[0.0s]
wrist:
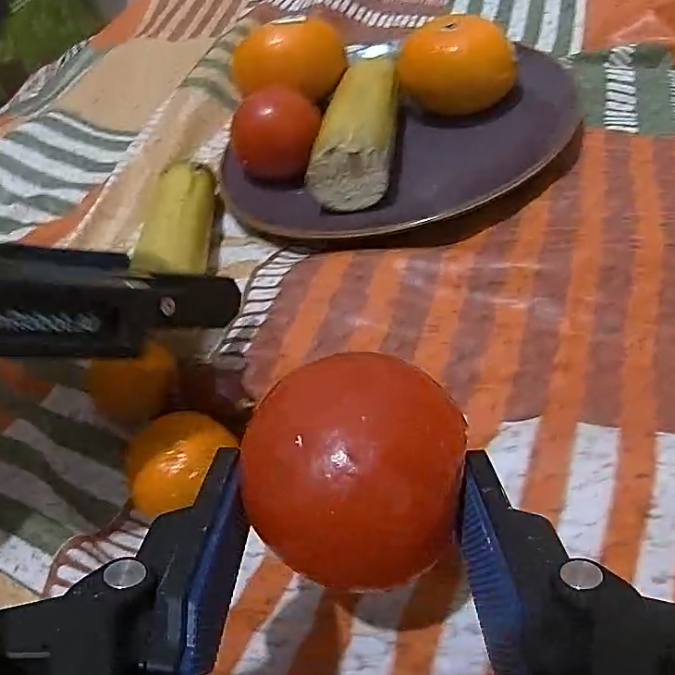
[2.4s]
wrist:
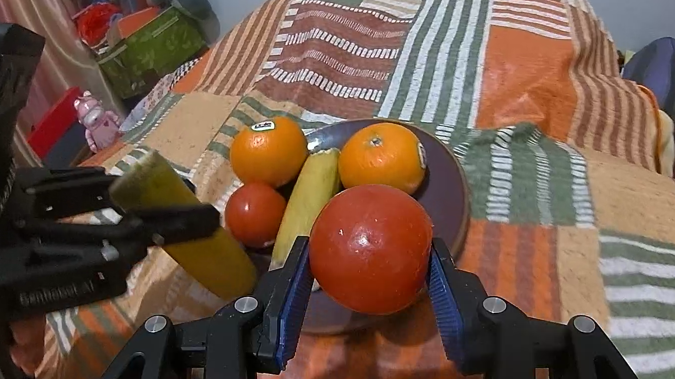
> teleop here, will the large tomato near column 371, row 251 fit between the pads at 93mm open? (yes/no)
yes
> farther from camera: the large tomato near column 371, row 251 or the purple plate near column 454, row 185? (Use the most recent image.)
purple plate
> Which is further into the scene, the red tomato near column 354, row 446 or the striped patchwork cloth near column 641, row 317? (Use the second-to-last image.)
striped patchwork cloth
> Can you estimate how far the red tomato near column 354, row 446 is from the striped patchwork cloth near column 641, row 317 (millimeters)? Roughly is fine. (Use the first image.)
139
